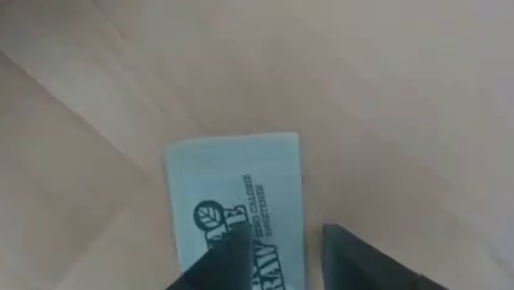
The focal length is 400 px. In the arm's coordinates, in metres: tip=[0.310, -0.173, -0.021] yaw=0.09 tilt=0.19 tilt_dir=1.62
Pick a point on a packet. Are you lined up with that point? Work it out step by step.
Packet: pixel (267, 204)
Where the gripper would land: (280, 247)
Offset right in the image ≈ -0.005 m
Offset up in the image ≈ 0.014 m
Image right, in the arm's axes = (cos(yaw), sin(yaw)) = (cos(0.09), sin(0.09)) = (0.996, 0.090)
Image up, in the arm's axes = (-sin(yaw), cos(yaw)) = (-0.090, 0.996)
Move = offset right × image right + offset up × image up = -0.005 × (0.996, 0.090) + 0.014 × (-0.090, 0.996) = (-0.006, 0.013) m
Target = tip + move = (0.310, -0.173) + (-0.006, 0.013) = (0.304, -0.160) m
Length of the move = √((-0.006)² + 0.013²) = 0.014 m
Lined up (within 0.02 m)? 0.014 < 0.02, so yes
